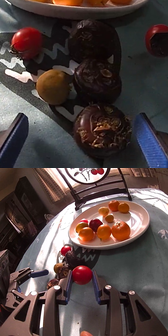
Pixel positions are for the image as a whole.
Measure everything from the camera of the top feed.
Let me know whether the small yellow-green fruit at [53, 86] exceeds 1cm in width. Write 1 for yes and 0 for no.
1
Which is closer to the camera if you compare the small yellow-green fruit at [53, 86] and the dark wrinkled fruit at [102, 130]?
Pretty sure it's the dark wrinkled fruit.
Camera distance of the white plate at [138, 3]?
About 19.9cm.
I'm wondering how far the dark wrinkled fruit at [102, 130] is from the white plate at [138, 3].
15.8cm
